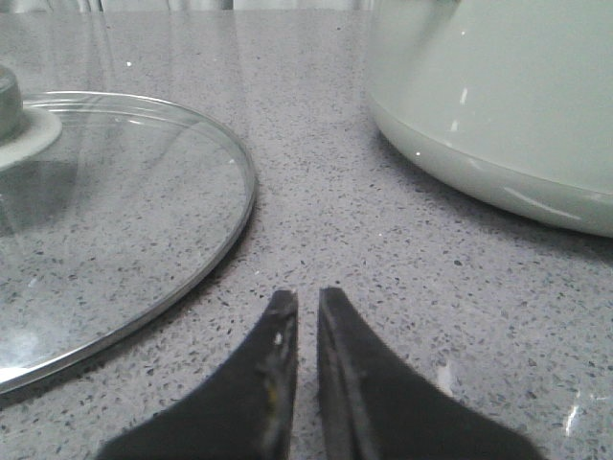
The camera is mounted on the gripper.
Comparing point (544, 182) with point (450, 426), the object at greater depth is point (544, 182).
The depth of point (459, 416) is 7 cm.
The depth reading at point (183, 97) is 36 cm.
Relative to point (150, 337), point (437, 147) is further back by 4 cm.
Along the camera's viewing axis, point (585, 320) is 18 cm out.
